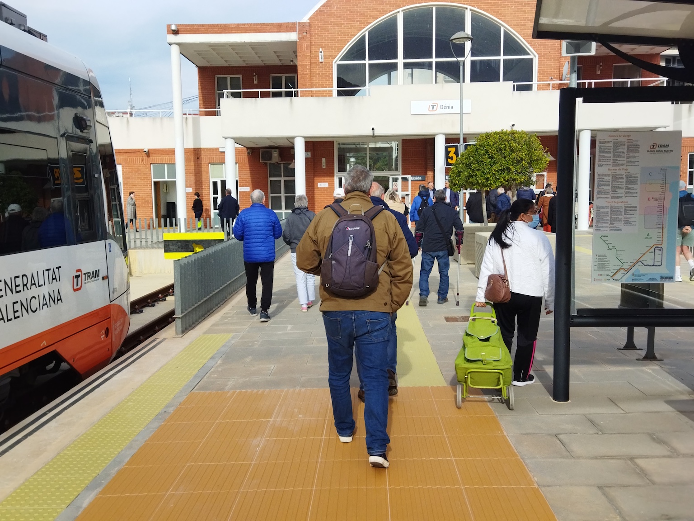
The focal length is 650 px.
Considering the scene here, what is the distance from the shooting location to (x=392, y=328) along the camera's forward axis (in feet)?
18.9

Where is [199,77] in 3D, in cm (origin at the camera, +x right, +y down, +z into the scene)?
(-731, -905, 3210)

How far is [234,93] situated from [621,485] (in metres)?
31.4

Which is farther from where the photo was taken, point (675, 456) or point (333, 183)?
point (333, 183)

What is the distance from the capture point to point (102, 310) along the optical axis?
678 centimetres

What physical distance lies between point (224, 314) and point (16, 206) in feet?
17.5

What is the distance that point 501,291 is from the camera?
545cm

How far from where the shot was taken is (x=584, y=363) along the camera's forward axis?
22.1ft

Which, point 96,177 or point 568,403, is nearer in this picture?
point 568,403

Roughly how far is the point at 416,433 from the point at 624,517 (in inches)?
64.3

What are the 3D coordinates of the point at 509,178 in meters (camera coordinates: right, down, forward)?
(4.19, -2.11, 16.81)

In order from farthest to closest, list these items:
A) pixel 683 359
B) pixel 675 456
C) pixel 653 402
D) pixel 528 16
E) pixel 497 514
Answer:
pixel 528 16 > pixel 683 359 > pixel 653 402 > pixel 675 456 > pixel 497 514

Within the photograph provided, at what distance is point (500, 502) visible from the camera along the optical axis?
3740mm

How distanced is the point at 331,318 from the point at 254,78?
30.3 m

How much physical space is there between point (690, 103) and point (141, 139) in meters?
28.4

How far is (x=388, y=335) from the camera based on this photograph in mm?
4150

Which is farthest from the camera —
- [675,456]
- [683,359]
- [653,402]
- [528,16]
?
[528,16]

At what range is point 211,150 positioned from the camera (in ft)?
101

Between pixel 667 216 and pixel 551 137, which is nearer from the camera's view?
pixel 667 216

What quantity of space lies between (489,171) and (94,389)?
1268 centimetres

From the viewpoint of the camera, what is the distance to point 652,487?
12.7ft

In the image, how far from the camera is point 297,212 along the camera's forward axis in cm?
972

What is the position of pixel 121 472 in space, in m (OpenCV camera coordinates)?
(-1.50, 1.41, 4.30)
